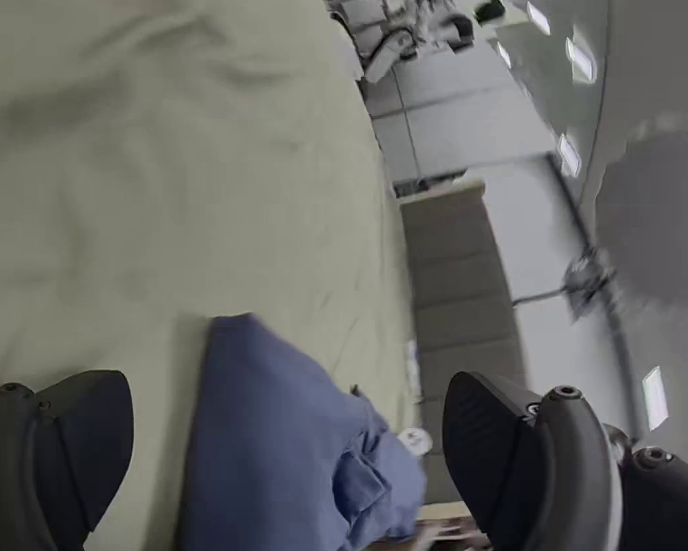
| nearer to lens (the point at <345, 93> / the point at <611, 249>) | The point at <345, 93>. |
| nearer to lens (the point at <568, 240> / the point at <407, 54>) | The point at <407, 54>. |
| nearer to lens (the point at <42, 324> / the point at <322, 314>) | The point at <42, 324>. |
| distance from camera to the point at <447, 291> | 128 cm. |
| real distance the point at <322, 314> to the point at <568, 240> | 800 cm. |
